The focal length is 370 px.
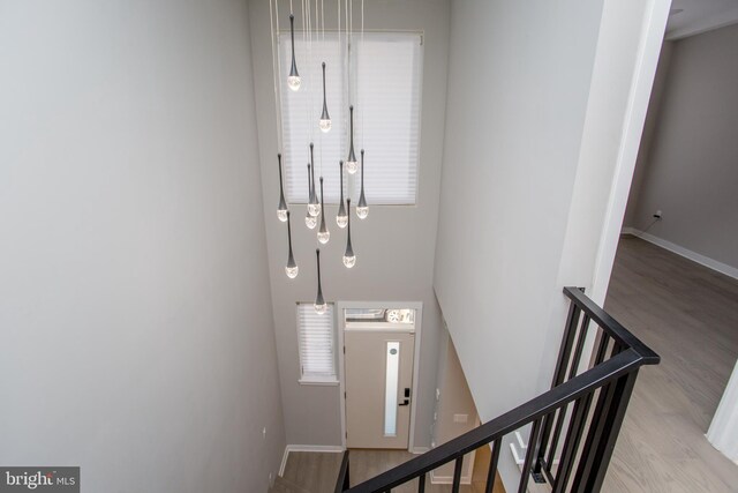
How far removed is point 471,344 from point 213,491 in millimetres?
2343

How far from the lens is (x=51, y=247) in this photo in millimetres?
1415

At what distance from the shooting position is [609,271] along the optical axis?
1580 millimetres

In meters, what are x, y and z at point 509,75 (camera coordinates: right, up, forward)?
(0.82, 1.00, 2.18)

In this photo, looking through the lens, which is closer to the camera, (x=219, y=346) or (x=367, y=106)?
(x=219, y=346)

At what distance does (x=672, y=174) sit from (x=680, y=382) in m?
3.19

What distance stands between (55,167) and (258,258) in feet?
9.01

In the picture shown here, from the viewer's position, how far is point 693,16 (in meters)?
3.85

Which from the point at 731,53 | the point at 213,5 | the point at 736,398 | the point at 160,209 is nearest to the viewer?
the point at 736,398

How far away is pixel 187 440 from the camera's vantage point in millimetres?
2500

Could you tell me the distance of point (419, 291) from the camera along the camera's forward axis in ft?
15.5

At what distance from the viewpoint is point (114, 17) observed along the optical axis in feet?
5.77

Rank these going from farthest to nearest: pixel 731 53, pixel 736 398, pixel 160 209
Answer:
pixel 731 53
pixel 160 209
pixel 736 398

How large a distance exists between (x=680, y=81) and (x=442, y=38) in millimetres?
2936

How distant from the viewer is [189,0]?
8.18 ft

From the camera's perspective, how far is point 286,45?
3867 millimetres

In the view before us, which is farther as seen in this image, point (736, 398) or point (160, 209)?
point (160, 209)

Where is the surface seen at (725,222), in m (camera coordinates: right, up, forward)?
(3.57, 0.24, 3.70)

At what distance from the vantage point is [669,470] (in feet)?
5.56

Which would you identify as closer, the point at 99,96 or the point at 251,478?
the point at 99,96

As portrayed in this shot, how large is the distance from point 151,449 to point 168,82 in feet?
7.03

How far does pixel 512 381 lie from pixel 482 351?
1.72ft

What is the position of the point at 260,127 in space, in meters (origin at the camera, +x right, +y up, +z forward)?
(-1.19, 1.29, 4.04)
